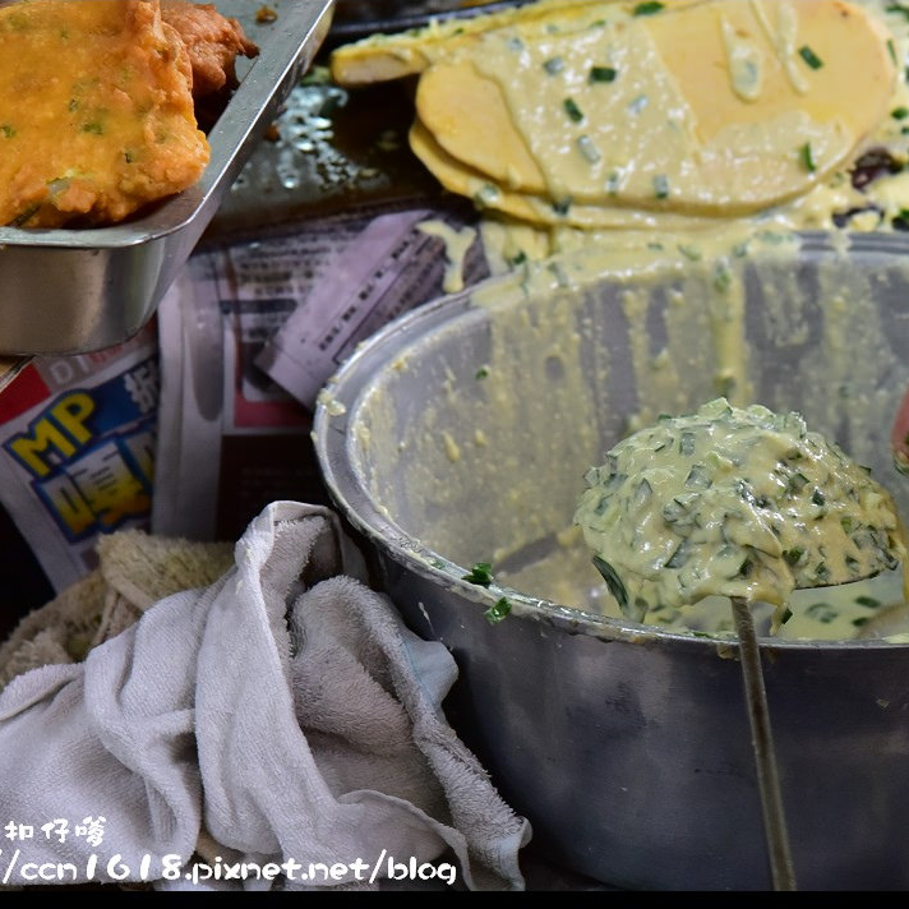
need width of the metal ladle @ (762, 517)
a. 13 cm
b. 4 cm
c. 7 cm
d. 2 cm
a
